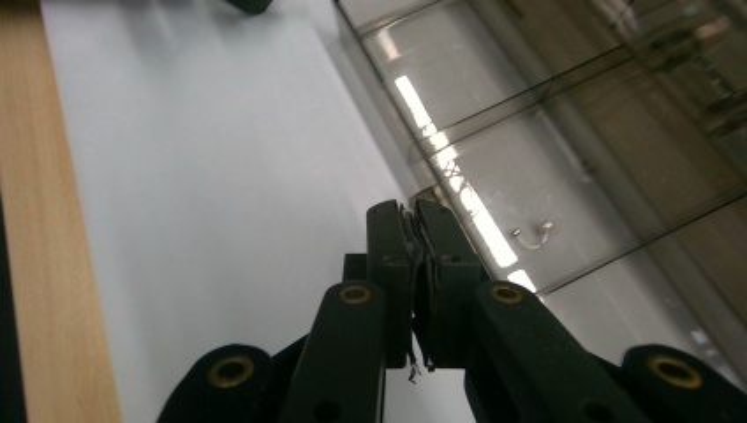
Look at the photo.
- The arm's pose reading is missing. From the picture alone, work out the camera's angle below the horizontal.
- 72°
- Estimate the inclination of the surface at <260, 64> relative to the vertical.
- 90°
